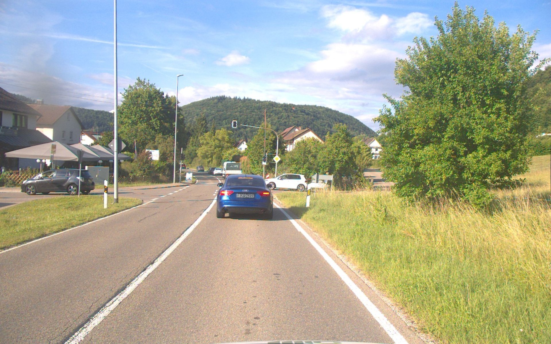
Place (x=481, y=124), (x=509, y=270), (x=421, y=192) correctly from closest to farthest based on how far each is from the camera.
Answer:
1. (x=509, y=270)
2. (x=481, y=124)
3. (x=421, y=192)

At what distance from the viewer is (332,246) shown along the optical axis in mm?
9606

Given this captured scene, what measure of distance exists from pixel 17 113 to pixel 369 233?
52287 mm

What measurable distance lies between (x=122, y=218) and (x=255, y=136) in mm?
58613

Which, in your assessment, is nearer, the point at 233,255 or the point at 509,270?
the point at 509,270

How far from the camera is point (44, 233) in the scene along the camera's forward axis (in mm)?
10903

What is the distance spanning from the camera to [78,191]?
29.3 meters

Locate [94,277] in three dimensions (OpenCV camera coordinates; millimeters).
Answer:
(-2647, 1466, 6607)

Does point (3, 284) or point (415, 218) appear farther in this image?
point (415, 218)

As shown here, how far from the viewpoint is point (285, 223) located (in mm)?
13857

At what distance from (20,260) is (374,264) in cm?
586

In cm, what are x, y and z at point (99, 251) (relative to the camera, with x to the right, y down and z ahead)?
(-333, 145, 854)

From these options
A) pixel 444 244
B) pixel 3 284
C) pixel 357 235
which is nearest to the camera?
pixel 3 284

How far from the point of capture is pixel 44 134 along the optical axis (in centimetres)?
6388

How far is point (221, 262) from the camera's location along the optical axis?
773cm

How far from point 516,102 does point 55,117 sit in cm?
6451

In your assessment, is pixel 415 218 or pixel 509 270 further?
pixel 415 218

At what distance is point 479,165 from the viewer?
1304cm

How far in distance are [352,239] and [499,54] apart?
8.05 m

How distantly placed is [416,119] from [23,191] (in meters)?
31.1

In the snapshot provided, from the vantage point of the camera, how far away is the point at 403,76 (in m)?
15.7

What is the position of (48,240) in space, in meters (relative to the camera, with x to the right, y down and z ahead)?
(-4.84, 1.42, 9.69)

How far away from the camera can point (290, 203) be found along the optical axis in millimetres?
20243
